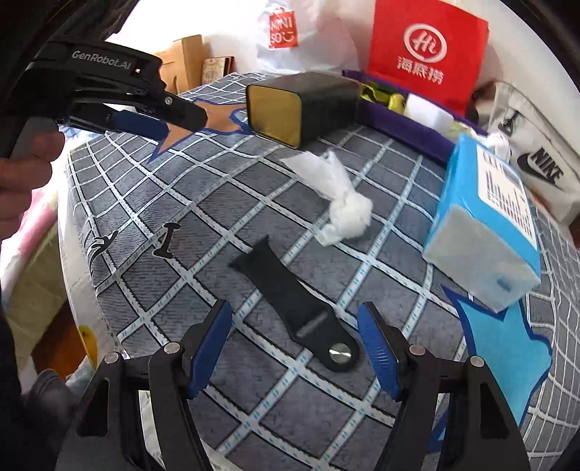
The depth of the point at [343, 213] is 14.2 cm.
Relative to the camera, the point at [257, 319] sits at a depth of 11.7 cm.
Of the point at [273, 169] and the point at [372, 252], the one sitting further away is the point at [273, 169].
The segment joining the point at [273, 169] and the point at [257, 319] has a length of 12.9 cm.
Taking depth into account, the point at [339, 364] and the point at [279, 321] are 4.0 cm apart.
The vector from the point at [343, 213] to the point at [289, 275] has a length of 5.3 cm.
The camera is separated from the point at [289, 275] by 13.1 cm.
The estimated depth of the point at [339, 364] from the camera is 10.4 cm.
